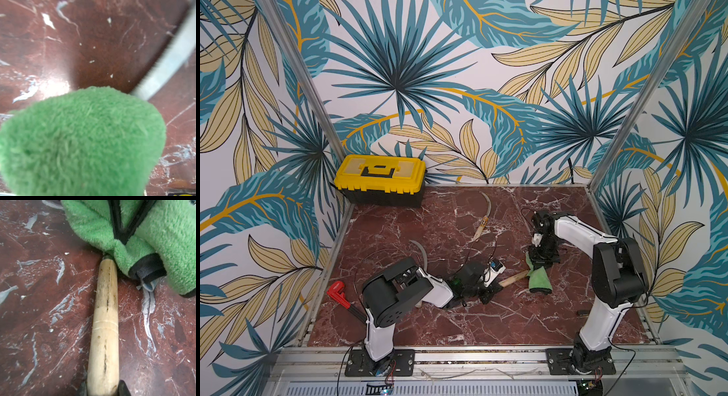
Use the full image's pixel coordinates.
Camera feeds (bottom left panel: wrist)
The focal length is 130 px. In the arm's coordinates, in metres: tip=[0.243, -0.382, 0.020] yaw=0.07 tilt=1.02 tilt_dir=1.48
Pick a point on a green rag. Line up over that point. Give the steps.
Green rag: pixel (166, 239)
Going straight down, the gripper lands at: (102, 385)
Error right in the picture: about 0.039 m
Error up in the picture: about 0.098 m
Picture right, in the arm's axes = (cos(yaw), sin(yaw)) = (cos(0.07), sin(0.07)) = (0.998, 0.070)
Picture up, in the arm's axes = (-sin(yaw), cos(yaw)) = (-0.070, 0.998)
Move = error right * picture right + error up * picture up = 0.039 * (0.998, 0.070) + 0.098 * (-0.070, 0.998) = (0.032, 0.101) m
New position = tip + move = (0.243, -0.382) + (0.032, 0.101) = (0.275, -0.281) m
Distance to move = sqrt(0.032^2 + 0.101^2) = 0.106 m
Lined up to begin with (within 0.02 m)? 0.106 >= 0.02, so no
